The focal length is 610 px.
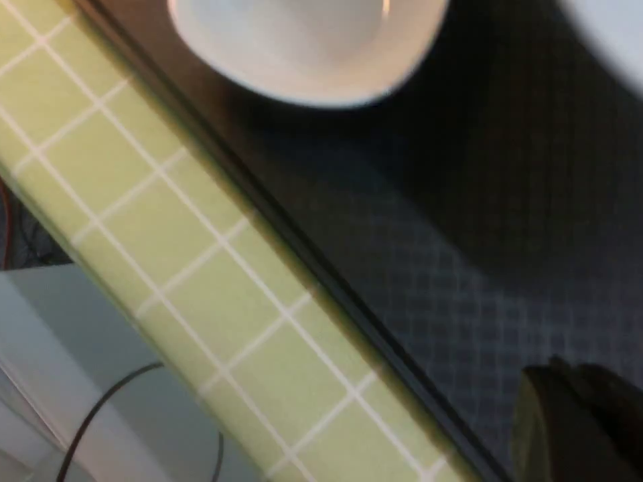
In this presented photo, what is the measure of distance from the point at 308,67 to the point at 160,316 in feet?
0.46

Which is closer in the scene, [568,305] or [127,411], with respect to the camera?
[568,305]

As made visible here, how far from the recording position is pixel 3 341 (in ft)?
1.79

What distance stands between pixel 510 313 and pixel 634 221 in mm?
75

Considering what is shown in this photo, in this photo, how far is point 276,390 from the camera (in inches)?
11.21

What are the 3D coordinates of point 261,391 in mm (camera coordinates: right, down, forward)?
(-28, 71, 285)

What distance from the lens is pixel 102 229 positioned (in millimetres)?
307

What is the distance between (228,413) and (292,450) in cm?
3.5

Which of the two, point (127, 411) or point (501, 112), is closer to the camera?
point (501, 112)

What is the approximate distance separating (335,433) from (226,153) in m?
0.14

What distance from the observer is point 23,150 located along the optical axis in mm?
318

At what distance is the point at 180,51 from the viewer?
321 millimetres

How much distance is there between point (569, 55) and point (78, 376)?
49.9 cm

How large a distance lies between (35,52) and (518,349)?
288 mm

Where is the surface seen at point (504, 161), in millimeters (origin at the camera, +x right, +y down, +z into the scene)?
(89, -39, 296)

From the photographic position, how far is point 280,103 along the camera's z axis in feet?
1.02

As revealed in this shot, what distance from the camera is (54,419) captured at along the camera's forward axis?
516 mm

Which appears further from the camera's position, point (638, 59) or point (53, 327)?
point (53, 327)

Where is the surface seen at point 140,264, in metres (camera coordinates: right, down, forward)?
(-0.089, 0.012, 0.302)

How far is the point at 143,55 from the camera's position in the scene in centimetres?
32.1

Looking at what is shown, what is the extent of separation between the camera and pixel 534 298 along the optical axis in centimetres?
28.1
